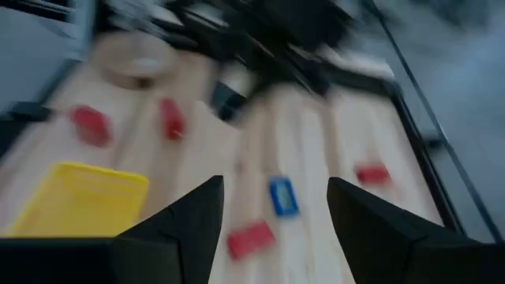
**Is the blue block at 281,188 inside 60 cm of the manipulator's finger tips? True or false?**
true

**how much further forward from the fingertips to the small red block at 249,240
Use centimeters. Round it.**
19 cm along the approach axis.

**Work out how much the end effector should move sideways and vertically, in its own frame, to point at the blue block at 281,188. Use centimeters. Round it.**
Aligning the claw with the blue block at 281,188 in the gripper's own frame takes 4 cm to the right and 16 cm down.

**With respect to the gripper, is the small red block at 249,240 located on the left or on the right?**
For the small red block at 249,240, it's left.

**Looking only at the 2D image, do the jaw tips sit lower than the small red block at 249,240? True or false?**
False.

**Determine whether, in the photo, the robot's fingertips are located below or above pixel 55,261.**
In the photo, the robot's fingertips are above pixel 55,261.

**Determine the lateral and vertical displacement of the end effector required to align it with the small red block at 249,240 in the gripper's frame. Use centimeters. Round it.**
Move 1 cm to the left and 20 cm down.

